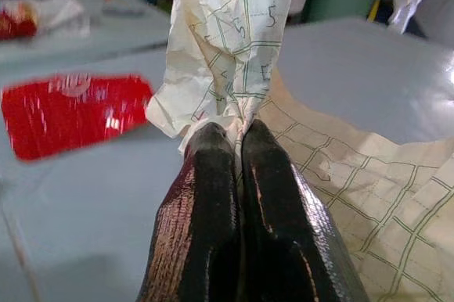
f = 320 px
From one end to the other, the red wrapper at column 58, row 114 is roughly 10.7 cm.
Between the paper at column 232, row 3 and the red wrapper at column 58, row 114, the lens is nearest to the paper.
